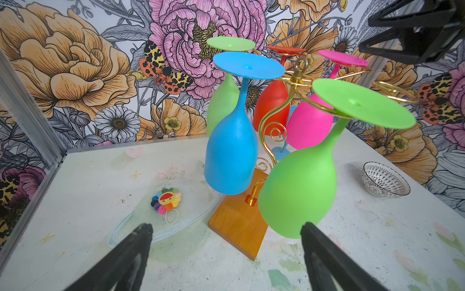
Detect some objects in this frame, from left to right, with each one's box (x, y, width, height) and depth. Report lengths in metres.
1. clear plastic tray: [109, 178, 114, 70]; 0.433 m
2. colorful flower keychain: [151, 188, 31, 36]; 0.399 m
3. green wine glass: [207, 37, 49, 100]; 0.291 m
4. green wine glass: [258, 79, 158, 160]; 0.175 m
5. pink wine glass: [286, 50, 83, 100]; 0.318 m

